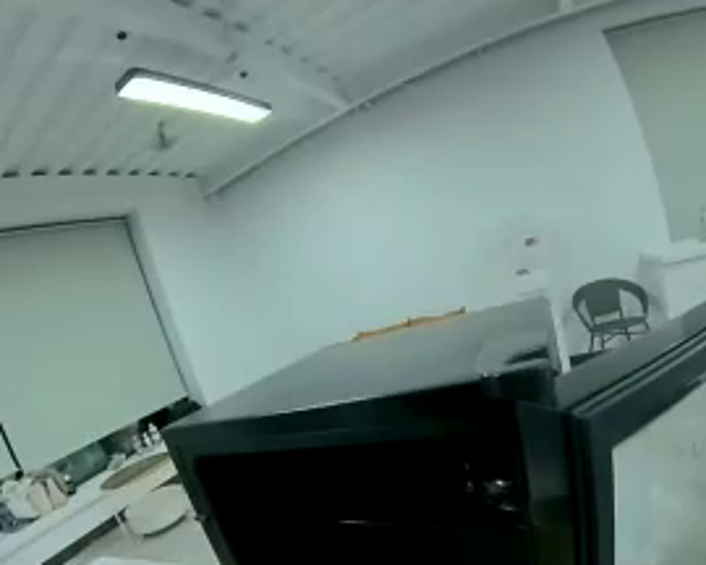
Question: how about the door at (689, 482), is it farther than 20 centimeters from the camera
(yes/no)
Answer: yes

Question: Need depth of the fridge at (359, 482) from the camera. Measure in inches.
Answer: Close to 15.3 inches.

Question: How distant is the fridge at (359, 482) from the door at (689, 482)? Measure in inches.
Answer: Best guess: 12.4 inches.

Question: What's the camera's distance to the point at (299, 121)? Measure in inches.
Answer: Roughly 160.6 inches.

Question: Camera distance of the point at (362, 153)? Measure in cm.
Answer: 390.5 centimeters, roughly.

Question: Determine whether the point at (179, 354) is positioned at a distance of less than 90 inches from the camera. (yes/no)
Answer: no

